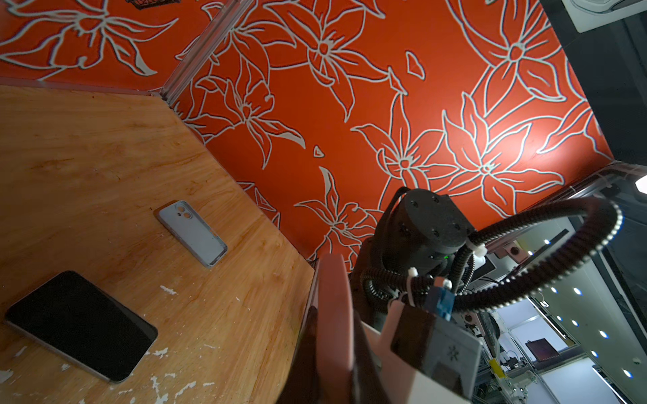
**Question:** Does the empty grey case at column 191, row 232 measure less than 9.9 cm from side to side?
**Answer:** yes

**Question:** Please report the distance between the lens and the dark handset at column 82, row 325. Report lengths in cm.
**Answer:** around 28.6 cm

**Question:** How far is the empty grey case at column 191, row 232 from where the picture was taken, in cm?
**Answer:** around 49.1 cm

